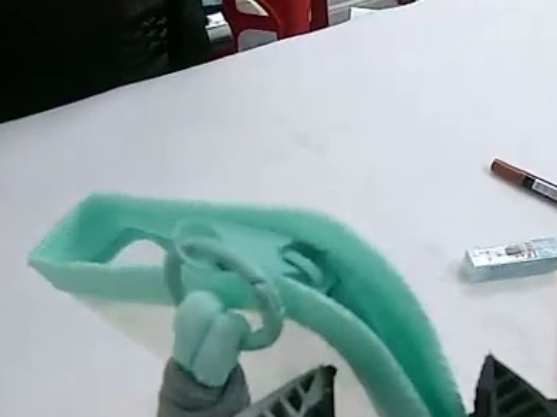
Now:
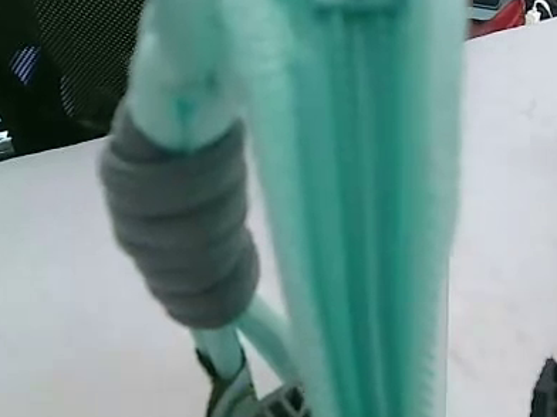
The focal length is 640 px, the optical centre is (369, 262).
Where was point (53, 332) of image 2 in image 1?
out of view
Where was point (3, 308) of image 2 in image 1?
out of view
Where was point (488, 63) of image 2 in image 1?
[269, 80]
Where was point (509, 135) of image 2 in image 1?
[291, 165]
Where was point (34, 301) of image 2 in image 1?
out of view
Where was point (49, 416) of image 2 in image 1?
out of view
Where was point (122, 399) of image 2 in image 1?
out of view
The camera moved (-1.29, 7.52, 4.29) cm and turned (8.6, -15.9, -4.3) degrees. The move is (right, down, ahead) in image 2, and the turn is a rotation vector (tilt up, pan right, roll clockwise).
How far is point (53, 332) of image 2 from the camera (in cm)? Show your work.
Same point in image 1: out of view, so can't triangulate
Depth ≈ 32.9 cm
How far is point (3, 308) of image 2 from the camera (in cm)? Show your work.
Same point in image 1: out of view, so can't triangulate
Depth ≈ 34.9 cm
